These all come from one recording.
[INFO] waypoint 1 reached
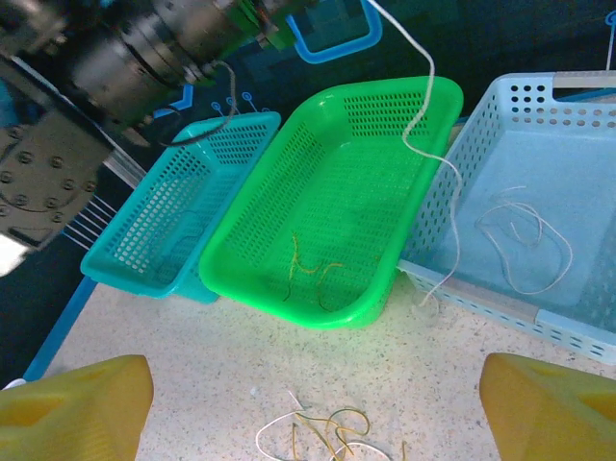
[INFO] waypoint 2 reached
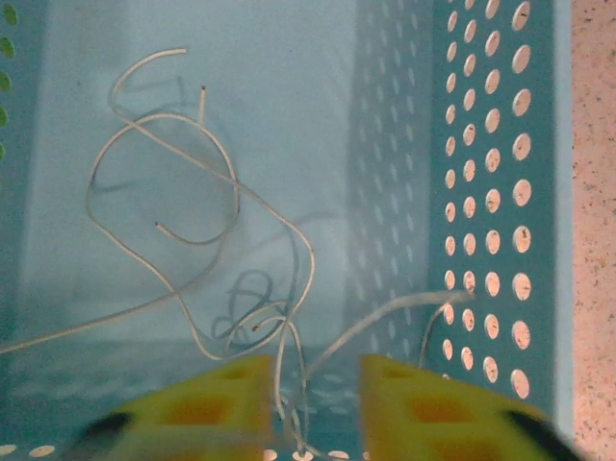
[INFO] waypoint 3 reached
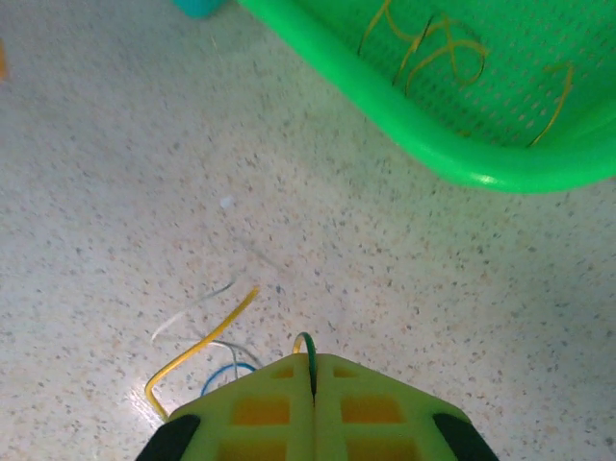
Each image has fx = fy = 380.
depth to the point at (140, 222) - 0.270 meters
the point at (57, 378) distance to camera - 0.250 meters
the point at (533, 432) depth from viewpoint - 0.192 meters
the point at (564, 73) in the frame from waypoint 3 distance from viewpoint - 0.234 meters
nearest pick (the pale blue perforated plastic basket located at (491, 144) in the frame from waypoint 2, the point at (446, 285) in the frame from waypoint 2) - the pale blue perforated plastic basket located at (491, 144) in the frame from waypoint 2
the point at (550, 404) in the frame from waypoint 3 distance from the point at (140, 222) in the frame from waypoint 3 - 0.277 meters
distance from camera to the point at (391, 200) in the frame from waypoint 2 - 0.183 meters
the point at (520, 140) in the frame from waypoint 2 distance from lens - 0.121 meters
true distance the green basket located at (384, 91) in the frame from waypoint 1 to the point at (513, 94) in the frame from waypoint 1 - 0.169 meters
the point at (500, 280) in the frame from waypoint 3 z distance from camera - 0.214 meters
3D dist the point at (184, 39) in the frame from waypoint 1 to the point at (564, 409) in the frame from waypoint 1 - 0.224 meters
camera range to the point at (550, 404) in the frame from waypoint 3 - 0.194 meters
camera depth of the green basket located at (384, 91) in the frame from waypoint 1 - 0.546 meters
